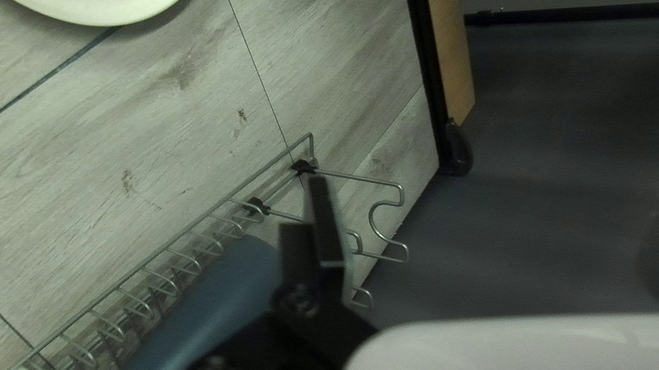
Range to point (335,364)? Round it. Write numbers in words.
Nine centimetres.

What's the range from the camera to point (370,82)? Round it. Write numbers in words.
Sixty-nine centimetres.

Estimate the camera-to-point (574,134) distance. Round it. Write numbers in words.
Eighty-seven centimetres.

